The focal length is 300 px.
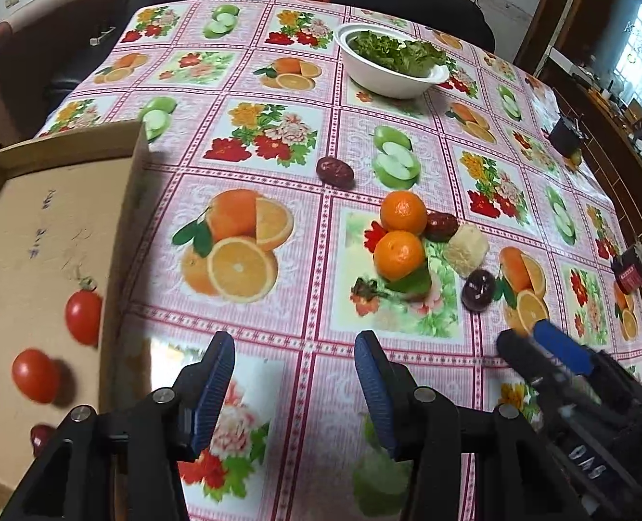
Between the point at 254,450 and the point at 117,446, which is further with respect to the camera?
the point at 254,450

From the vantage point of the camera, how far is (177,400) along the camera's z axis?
0.231 feet

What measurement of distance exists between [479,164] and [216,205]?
28.3cm

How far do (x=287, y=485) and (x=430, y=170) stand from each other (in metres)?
0.28

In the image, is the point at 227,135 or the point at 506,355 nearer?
the point at 506,355

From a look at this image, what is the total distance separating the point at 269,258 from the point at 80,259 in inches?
5.61

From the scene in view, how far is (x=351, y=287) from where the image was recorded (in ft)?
0.65

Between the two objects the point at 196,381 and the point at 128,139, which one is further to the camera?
the point at 128,139

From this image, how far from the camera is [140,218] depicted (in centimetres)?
19.3

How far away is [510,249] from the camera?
243 millimetres

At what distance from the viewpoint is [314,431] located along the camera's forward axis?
150 mm

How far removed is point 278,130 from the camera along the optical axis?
0.26 meters

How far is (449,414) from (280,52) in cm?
43.2

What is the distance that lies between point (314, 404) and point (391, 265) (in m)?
0.10

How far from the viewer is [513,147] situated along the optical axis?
33.5 centimetres

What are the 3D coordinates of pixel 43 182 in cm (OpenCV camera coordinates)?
(-26.2, -7.6, 18.3)

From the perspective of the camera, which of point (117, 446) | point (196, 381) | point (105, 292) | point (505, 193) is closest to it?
point (117, 446)

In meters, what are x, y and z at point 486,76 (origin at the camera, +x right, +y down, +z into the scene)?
(0.308, -0.329, 0.400)

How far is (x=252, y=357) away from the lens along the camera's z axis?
0.540 ft

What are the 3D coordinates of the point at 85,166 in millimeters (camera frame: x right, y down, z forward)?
(-215, -89, 201)

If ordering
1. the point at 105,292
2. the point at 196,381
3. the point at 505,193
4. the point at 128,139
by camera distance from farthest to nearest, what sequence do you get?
the point at 505,193, the point at 128,139, the point at 105,292, the point at 196,381

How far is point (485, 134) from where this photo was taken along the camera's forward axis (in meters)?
0.33

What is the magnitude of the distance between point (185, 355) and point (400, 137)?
278mm
